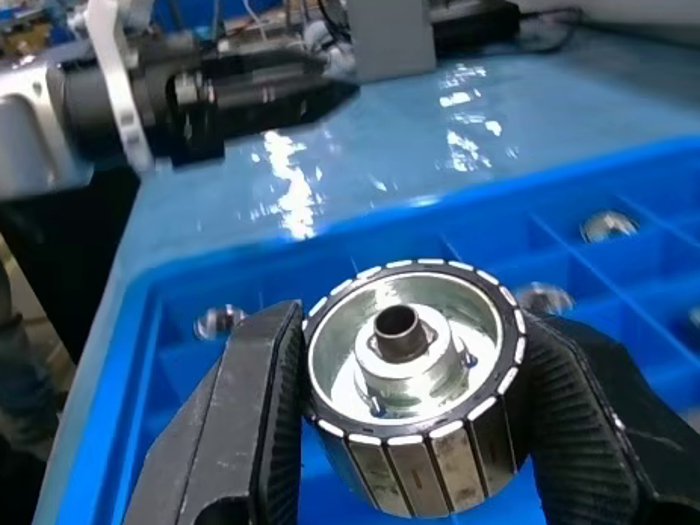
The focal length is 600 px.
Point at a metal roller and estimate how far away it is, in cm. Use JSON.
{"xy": [418, 342], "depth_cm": 8.3}
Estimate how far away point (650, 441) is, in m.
0.064
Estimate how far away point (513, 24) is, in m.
0.867
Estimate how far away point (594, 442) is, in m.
0.068
